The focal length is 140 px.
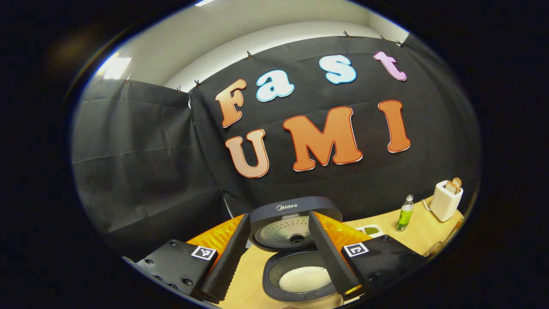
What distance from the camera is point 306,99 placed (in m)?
0.654

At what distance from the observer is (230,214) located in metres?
1.072

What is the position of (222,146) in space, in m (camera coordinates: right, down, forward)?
(-0.397, -0.072, 0.970)

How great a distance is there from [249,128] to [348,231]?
815mm

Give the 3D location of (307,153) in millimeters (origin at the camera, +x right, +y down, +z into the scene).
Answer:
(161, -9, 684)

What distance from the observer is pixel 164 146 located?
67.1 centimetres

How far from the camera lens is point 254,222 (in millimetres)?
233

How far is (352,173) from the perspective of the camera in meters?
0.613

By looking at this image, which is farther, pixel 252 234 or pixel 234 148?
pixel 234 148

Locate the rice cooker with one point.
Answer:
(300, 274)

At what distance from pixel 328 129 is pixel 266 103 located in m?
0.396

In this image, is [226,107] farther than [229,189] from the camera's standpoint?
No

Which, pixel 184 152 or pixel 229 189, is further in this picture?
pixel 229 189

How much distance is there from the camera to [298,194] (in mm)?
761

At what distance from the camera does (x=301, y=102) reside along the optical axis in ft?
2.194

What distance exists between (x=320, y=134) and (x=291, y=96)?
28.8cm

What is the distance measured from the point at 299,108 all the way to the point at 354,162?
1.400 feet

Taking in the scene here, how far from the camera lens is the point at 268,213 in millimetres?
230
